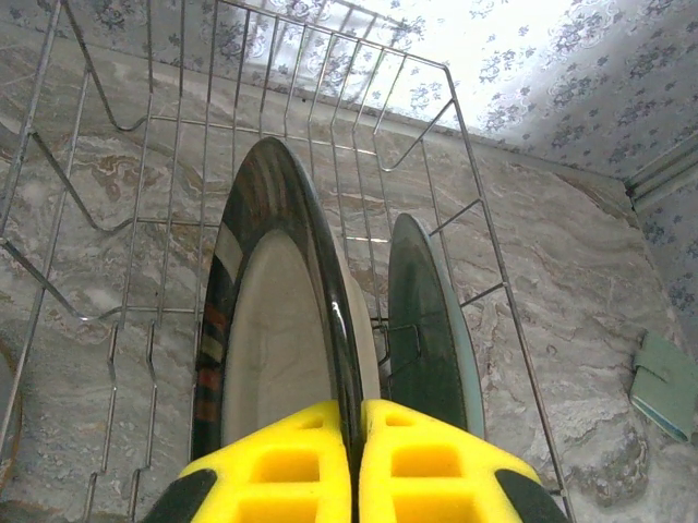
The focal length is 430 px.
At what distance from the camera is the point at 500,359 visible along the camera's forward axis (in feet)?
1.419

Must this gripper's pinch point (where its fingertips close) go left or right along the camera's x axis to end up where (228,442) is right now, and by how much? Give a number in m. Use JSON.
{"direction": "left", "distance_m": 0.067}

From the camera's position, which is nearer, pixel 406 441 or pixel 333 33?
pixel 406 441

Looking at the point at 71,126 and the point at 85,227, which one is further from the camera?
the point at 71,126

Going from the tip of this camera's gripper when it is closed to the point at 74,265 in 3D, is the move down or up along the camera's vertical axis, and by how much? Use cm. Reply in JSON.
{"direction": "up", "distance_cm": 3.3}

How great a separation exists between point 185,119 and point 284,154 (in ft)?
1.132

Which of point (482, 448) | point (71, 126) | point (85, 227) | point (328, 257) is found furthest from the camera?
point (71, 126)

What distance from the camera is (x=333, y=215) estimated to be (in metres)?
0.438

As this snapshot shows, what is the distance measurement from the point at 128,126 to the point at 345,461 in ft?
1.379

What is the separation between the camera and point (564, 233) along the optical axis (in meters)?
0.559

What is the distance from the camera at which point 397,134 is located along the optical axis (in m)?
0.529

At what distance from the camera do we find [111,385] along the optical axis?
301 millimetres

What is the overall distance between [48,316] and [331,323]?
0.312 m

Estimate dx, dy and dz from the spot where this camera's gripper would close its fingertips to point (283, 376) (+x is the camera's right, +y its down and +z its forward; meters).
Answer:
(-0.032, 0.016, 0.099)

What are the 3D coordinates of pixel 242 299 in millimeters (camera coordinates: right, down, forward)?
(-58, 20, 229)

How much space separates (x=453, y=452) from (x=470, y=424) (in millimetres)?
98

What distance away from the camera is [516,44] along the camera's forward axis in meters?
0.468

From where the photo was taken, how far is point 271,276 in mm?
200

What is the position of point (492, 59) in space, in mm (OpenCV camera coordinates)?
(163, -233, 485)

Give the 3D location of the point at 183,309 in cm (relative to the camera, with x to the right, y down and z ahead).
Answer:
(-13.4, 3.9, 34.1)

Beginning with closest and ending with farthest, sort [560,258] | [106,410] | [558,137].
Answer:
[106,410], [560,258], [558,137]

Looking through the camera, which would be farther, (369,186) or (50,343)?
(369,186)

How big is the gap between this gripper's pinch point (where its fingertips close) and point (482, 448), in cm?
3.2

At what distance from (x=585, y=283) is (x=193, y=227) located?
0.462 meters

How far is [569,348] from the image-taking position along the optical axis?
1.554ft

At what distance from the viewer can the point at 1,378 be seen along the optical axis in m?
0.267

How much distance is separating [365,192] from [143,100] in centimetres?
24.1
